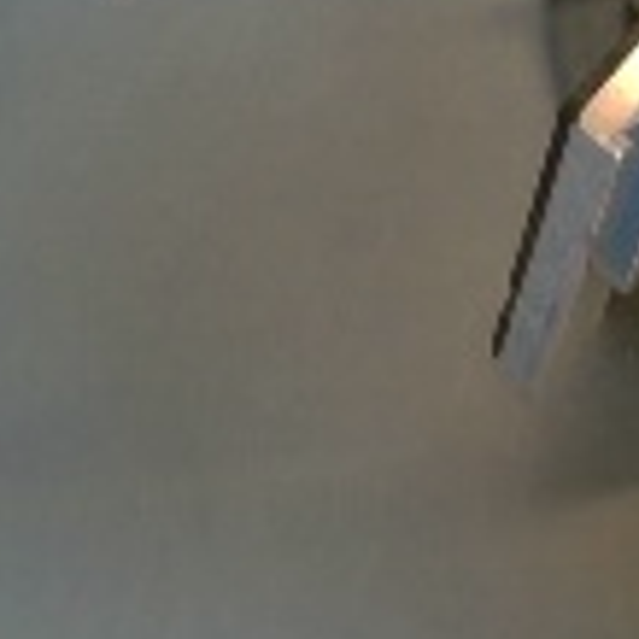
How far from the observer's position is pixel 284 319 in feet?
0.82

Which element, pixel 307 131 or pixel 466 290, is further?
pixel 307 131

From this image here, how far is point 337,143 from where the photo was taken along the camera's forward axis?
0.27 m

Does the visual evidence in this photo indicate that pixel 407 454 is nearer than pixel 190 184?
Yes

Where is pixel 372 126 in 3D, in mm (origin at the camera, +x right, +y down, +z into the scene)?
(15, -43, 275)

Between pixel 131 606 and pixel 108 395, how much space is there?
4.8 centimetres

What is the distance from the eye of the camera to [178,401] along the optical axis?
0.805ft

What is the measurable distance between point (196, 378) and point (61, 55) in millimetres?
119

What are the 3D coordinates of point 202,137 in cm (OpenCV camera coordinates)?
(-3.7, -4.3, 28.6)

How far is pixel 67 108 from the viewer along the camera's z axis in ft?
0.99

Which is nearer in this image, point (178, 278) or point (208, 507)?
point (208, 507)

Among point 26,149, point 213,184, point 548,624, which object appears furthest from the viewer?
point 26,149

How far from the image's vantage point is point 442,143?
26.7cm

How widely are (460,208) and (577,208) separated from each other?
145 millimetres

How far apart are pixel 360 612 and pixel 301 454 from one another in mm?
35

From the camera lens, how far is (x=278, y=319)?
0.823ft

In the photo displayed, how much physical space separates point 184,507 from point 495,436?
78 mm

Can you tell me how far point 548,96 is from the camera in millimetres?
268

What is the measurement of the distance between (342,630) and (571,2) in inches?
6.00

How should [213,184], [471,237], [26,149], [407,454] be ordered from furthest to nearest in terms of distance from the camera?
[26,149] → [213,184] → [471,237] → [407,454]

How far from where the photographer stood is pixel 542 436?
0.22 meters

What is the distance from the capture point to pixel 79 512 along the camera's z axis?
0.24m

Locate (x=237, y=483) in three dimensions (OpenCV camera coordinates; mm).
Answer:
(-21, 31, 232)
